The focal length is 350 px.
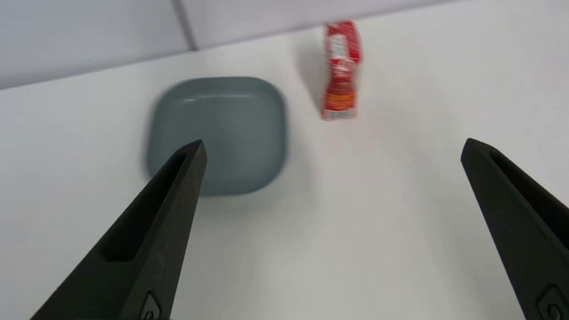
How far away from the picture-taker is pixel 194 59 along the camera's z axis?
0.439m

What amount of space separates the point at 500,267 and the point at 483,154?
0.814ft

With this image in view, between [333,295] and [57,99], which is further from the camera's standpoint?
[57,99]

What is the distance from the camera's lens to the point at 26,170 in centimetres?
37.3

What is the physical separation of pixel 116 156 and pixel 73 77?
13.5 cm

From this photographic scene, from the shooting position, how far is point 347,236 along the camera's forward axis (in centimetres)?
31.8

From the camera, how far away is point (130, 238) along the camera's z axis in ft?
0.280

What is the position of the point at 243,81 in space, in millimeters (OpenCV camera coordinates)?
(-44, -86, 391)

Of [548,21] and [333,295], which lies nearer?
[333,295]

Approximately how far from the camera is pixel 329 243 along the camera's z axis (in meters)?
0.316

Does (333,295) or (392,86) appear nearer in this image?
(333,295)

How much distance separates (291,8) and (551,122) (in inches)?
12.98

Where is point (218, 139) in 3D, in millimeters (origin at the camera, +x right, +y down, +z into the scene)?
(-69, -21, 375)

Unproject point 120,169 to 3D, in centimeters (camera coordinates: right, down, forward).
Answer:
(-16.6, 1.0, 36.8)

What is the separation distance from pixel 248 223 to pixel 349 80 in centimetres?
16.7

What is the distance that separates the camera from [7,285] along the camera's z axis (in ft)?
1.033

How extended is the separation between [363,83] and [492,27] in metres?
0.212

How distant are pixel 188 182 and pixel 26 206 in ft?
1.085

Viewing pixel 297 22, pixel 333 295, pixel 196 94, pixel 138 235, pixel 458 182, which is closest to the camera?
pixel 138 235

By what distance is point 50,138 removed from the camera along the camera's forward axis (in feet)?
1.285

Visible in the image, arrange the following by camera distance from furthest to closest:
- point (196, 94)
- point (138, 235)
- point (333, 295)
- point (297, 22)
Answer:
point (297, 22) → point (196, 94) → point (333, 295) → point (138, 235)

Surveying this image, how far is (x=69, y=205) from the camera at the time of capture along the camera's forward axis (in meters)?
0.350

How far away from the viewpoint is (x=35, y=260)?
32.5 centimetres
